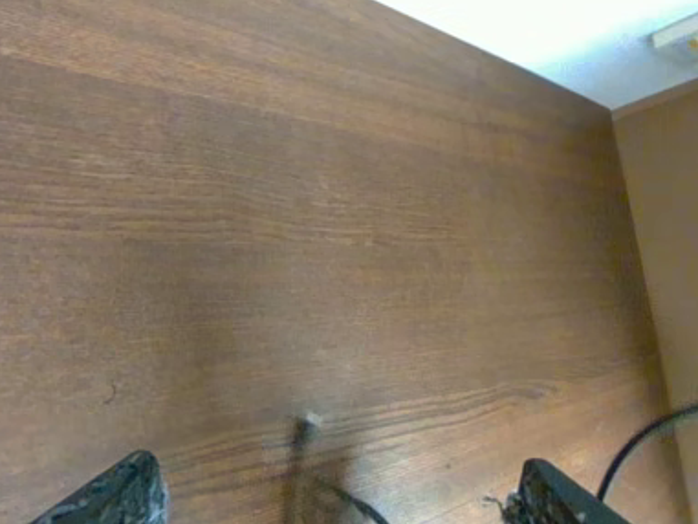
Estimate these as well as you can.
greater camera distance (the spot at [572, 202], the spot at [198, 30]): The spot at [572, 202].
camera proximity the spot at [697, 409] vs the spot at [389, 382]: The spot at [389, 382].
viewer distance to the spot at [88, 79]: 36.4 centimeters.
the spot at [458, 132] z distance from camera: 65.0 centimeters.
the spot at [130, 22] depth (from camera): 39.3 centimeters.
